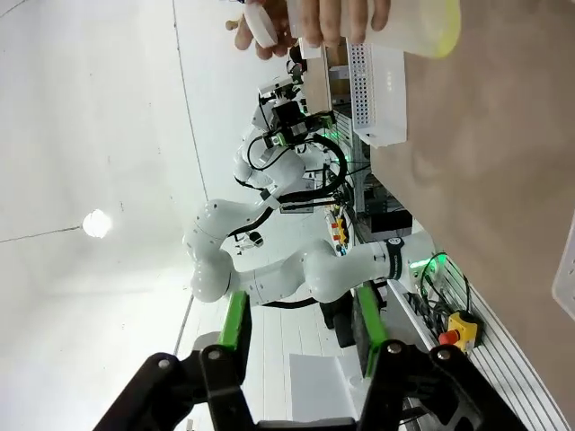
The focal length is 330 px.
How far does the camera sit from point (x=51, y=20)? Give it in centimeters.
288.6
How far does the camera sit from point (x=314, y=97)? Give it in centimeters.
185.4
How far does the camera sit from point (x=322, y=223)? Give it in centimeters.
382.0
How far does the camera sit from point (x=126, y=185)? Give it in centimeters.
406.7
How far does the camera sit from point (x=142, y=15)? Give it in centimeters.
320.5
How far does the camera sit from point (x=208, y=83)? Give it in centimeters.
375.9
